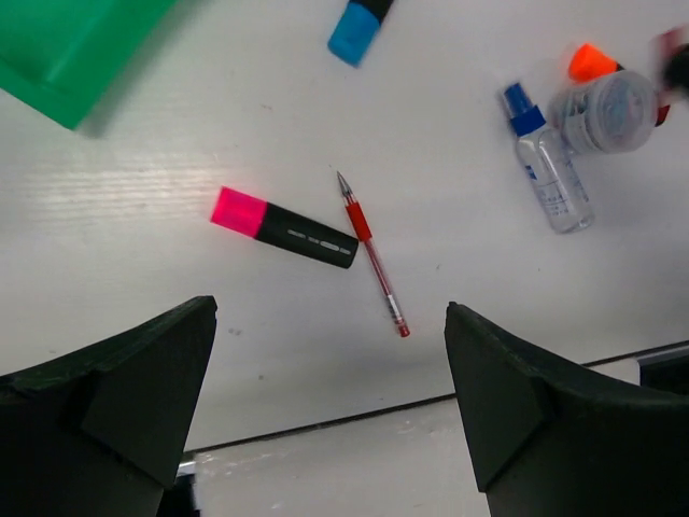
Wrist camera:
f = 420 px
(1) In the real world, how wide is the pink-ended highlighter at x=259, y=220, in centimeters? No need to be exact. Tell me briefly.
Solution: The real-world width of the pink-ended highlighter at x=259, y=220 is close to 3 centimeters.
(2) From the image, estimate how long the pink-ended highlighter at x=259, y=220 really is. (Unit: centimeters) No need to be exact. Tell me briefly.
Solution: The true length of the pink-ended highlighter at x=259, y=220, not its pixel size, is 10 centimeters.
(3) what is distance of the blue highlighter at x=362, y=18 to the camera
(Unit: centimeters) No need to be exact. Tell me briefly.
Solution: The blue highlighter at x=362, y=18 has a depth from the camera of 29 centimeters.
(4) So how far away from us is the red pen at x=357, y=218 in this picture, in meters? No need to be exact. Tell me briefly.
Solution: Along the camera's viewing axis, the red pen at x=357, y=218 is 0.31 meters out.
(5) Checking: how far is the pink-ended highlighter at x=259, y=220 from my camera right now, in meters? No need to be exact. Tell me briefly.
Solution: The estimated depth of the pink-ended highlighter at x=259, y=220 from the camera is 0.28 meters.
